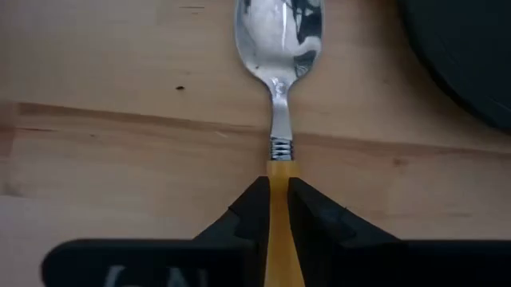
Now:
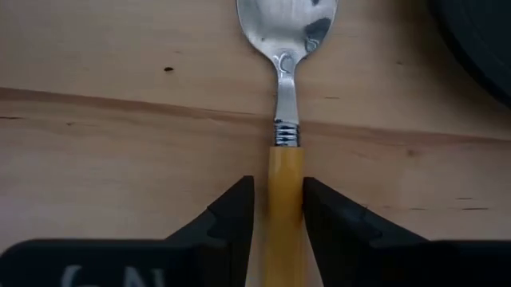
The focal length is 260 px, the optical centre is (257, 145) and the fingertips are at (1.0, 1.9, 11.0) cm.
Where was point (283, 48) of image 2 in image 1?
[276, 74]
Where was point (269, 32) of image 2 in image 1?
[263, 61]
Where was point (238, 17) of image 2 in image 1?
[237, 49]
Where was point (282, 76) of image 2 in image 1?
[276, 98]
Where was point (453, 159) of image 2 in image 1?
[435, 168]
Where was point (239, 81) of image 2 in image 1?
[240, 99]
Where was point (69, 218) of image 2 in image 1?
[99, 219]
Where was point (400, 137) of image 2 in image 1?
[387, 148]
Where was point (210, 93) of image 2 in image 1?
[216, 109]
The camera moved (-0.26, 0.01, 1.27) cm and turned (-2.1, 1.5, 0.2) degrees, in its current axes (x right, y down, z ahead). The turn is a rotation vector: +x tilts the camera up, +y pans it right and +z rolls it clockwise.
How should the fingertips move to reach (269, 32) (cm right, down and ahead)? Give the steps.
Same point in image 1: (263, 61)
Lens distortion: small, but the parallax is too slight for a reliable depth
Estimated depth ≈ 9.9 cm
Right of the camera = (x - centre x) * depth / focal length = (269 - 257) * 9.9 / 260 = 0.5 cm
Down from the camera = (y - centre y) * depth / focal length = (32 - 145) * 9.9 / 260 = -4.3 cm
Offset = (right, down, depth) - fingertips = (0.5, -4.3, 9.9) - (1.0, 1.9, 11.0) = (-0.5, -6.2, -1.1) cm
Is that point where the fingertips would close? no
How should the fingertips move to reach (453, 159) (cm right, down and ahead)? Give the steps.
Same point in image 1: (435, 168)
Lens distortion: small
With the camera's turn undone = (435, 168) rotated by (2.1, -1.5, -0.2) degrees = (425, 158)
Parallax in x = 425 - 453 = -28 px
Pixels from centre = 425 - 257 = 168 px
Depth = (focal length * move right - pixels from centre * move ahead) / parallax = (260 * (-0.26) - 168 * 1.27) / (-28) = (-67.6 - 213.36) / (-28) = -280.96 / (-28) = 10.0 cm
Right of the camera = (x - centre x) * depth / focal length = (453 - 257) * 10.0 / 260 = 7.5 cm
Down from the camera = (y - centre y) * depth / focal length = (159 - 145) * 10.0 / 260 = 0.5 cm
Offset = (right, down, depth) - fingertips = (7.5, 0.5, 10.0) - (1.0, 1.9, 11.0) = (6.5, -1.4, -1.0) cm
Is that point where the fingertips would close? no
